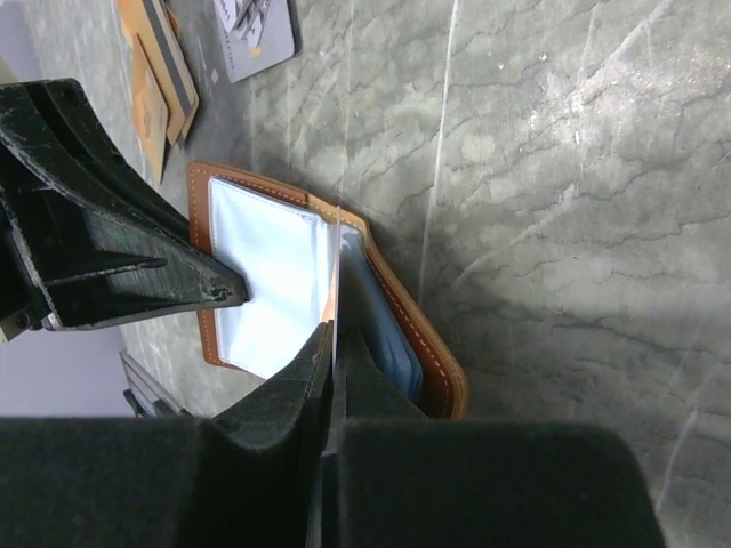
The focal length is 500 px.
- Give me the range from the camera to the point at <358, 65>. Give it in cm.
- From the lens, the point at <358, 65> is about 14.6 centimetres away.
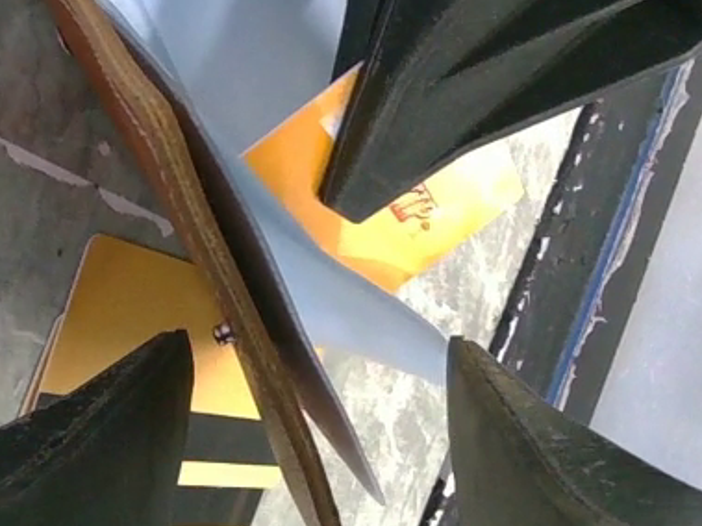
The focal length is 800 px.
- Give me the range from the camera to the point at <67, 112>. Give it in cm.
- From the lens, the point at <67, 112> is about 15.8 centimetres away.
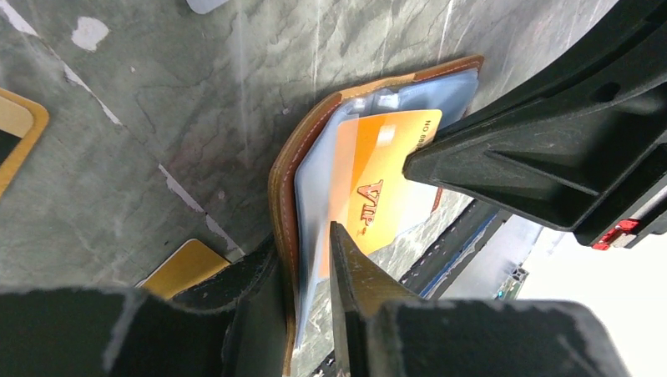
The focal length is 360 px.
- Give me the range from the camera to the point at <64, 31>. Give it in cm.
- From the lens, the point at <64, 31> is about 7.3 centimetres away.
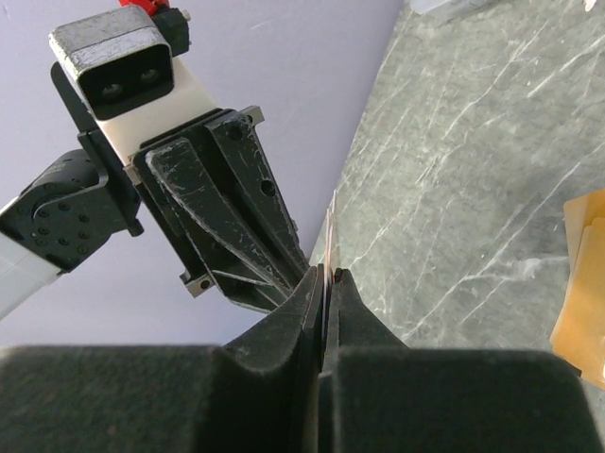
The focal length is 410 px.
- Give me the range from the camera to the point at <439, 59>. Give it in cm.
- From the lens, the point at <439, 59> is about 42.5 centimetres away.
